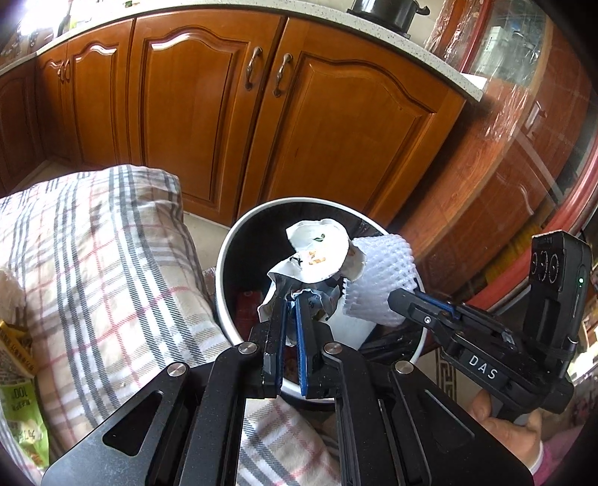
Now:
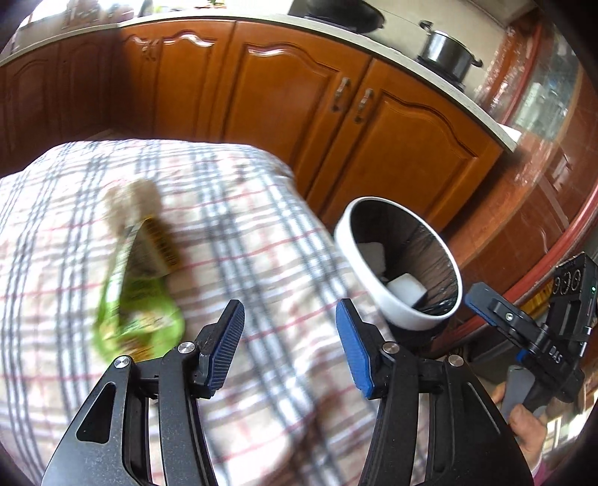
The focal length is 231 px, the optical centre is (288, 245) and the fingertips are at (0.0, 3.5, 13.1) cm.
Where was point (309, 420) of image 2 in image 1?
out of view
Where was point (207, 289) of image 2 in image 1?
[66, 392]
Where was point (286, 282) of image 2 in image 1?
[137, 377]
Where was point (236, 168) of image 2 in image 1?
[92, 213]
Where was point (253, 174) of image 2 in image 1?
[106, 216]
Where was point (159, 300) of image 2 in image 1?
[32, 408]
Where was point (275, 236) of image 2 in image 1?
[121, 310]
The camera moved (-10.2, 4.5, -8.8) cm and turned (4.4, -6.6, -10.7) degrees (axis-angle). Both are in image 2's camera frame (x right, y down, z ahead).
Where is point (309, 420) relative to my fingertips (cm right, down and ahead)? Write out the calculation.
In image 1: out of view, so can't triangulate
Estimated depth ≈ 12.1 cm
Right of the camera ≈ 1.4 cm
Down from the camera ≈ 11.6 cm
Offset = (right, down, depth) − fingertips = (1.4, 11.6, 12.1) − (0.0, 3.5, 13.1) = (1.4, 8.1, -1.0) cm
Between the fingers? no
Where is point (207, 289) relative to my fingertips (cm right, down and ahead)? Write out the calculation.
In image 1: (66, 392)
Lens distortion: too large to triangulate
Estimated depth ≈ 17.7 cm
Right of the camera ≈ -6.6 cm
Down from the camera ≈ 3.6 cm
Offset = (right, down, depth) − fingertips = (-6.6, 3.6, 17.7) − (0.0, 3.5, 13.1) = (-6.6, 0.1, 4.6) cm
Between the fingers? no
